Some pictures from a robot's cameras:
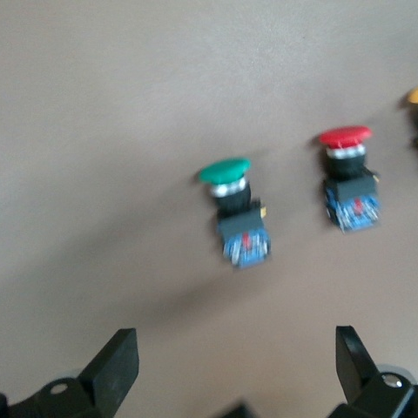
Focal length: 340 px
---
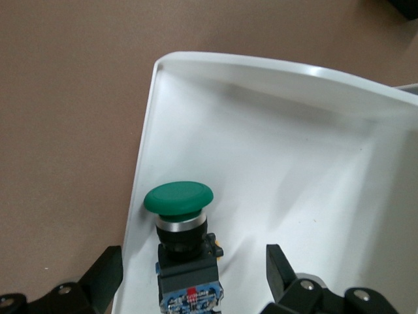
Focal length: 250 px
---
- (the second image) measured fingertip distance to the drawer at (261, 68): 4.6 in.
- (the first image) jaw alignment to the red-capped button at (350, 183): 3.2 in right; 2.7 in up.
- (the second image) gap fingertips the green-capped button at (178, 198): 1.6 in.
